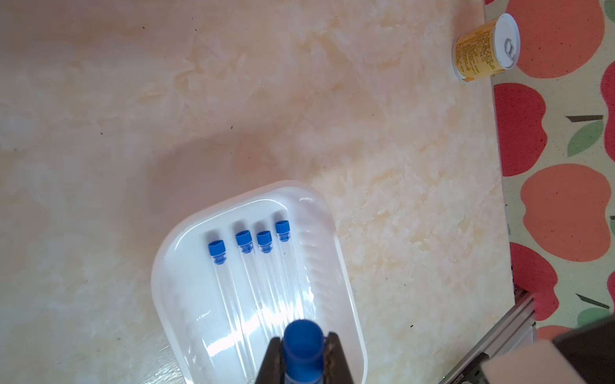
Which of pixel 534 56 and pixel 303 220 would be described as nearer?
pixel 303 220

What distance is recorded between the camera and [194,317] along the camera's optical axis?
9.93 inches

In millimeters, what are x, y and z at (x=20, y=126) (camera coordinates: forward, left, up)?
(190, 218, 47)

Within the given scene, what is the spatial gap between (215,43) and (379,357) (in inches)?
17.21

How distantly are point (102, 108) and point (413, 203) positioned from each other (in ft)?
1.312

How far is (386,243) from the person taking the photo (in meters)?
0.388

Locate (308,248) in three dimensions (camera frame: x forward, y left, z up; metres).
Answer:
(0.303, -0.001, -0.062)

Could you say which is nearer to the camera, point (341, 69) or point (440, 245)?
point (341, 69)

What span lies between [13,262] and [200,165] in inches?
6.16

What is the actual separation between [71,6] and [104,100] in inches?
2.74

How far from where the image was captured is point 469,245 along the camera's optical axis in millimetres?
497

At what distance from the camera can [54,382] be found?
201mm

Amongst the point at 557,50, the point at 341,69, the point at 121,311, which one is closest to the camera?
the point at 121,311

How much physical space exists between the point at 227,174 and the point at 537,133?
2.029 ft

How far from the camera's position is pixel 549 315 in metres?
0.620

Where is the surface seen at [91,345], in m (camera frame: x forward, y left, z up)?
(0.213, 0.187, -0.124)

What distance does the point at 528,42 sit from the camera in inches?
20.71

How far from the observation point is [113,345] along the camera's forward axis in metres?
0.221

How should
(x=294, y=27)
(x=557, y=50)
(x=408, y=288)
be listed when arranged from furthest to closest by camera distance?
(x=557, y=50), (x=408, y=288), (x=294, y=27)

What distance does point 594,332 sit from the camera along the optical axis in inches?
2.89

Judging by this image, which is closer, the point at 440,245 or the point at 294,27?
the point at 294,27

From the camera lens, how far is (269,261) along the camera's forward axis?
0.954ft

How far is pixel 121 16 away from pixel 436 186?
452 mm
